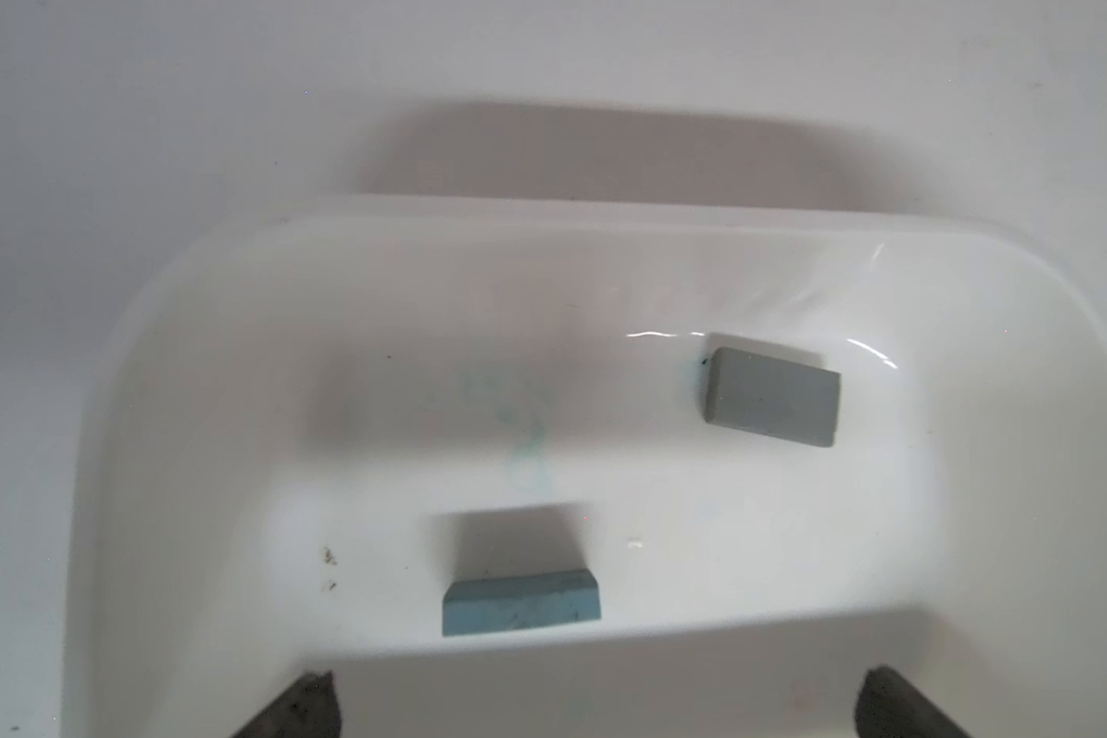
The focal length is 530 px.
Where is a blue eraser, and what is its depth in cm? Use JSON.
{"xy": [523, 602], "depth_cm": 14.6}
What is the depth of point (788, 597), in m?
0.181
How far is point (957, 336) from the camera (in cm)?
16.5
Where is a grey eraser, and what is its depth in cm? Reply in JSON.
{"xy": [768, 396], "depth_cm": 17.9}
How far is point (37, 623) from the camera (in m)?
0.152
